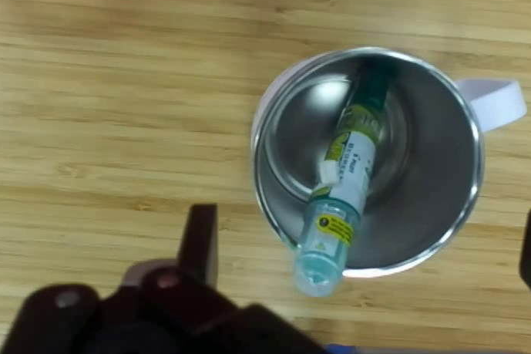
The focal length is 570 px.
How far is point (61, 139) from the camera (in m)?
0.307
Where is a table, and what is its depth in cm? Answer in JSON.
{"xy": [45, 178], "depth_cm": 31.0}
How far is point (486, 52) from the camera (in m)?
0.302
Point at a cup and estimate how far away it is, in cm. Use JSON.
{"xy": [422, 201], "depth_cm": 24.9}
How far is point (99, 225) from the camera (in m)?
0.315
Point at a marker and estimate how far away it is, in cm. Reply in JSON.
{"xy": [345, 166], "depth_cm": 22.6}
